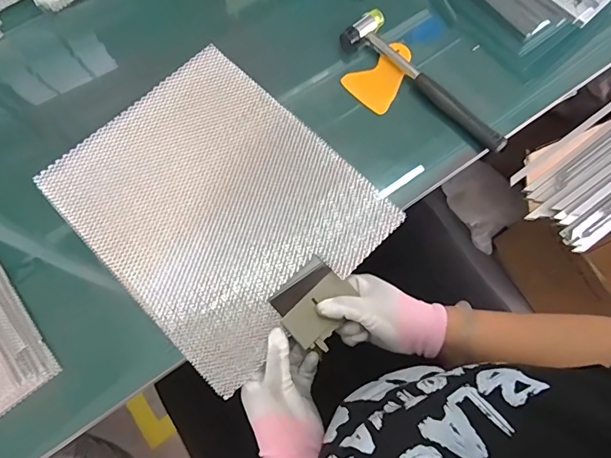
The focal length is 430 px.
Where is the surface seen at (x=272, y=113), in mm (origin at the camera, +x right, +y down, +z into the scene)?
(-41, -141, 527)

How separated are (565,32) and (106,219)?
0.60 m

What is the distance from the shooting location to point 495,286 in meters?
1.21

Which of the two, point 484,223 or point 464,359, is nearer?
point 464,359

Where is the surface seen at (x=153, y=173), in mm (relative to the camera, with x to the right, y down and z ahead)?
(-182, -66, 510)

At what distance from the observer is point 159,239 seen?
480mm

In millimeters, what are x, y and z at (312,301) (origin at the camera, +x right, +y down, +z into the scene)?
(7, 79, 469)

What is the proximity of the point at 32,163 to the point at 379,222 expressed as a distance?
837 millimetres

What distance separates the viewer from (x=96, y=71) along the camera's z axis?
113.9 centimetres

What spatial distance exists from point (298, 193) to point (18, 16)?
0.47m

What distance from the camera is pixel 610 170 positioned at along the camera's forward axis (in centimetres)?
76.3

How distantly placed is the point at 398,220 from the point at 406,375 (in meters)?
0.17

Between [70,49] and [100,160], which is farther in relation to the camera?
[70,49]

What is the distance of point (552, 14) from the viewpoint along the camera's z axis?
1.737 ft

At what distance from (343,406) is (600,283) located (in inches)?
23.13

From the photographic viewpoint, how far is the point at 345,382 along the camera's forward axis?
23.77 inches

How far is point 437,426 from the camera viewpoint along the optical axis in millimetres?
304

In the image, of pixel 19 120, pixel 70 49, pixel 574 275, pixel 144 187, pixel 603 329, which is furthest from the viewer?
pixel 70 49

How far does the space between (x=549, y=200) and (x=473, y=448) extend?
51.9cm

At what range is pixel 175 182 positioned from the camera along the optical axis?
0.51 meters

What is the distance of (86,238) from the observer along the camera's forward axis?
0.47 metres

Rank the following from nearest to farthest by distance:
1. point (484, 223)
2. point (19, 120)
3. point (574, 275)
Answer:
point (574, 275), point (19, 120), point (484, 223)

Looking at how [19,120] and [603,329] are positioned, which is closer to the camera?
[603,329]
